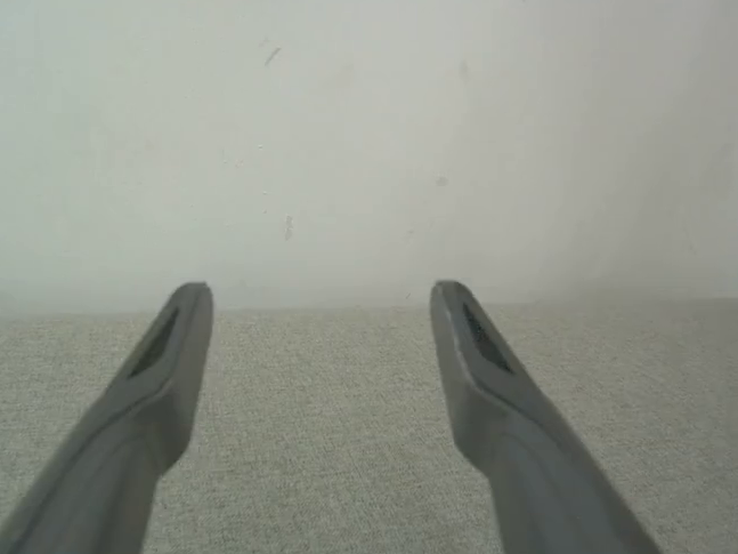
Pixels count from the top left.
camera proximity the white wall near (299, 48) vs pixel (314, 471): pixel (314, 471)
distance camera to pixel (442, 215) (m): 0.48
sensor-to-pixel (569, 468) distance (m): 0.07
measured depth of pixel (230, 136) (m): 0.38
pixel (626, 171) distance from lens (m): 0.52
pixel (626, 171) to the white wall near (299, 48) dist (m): 0.33
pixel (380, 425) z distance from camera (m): 0.23
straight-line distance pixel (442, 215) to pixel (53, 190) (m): 0.30
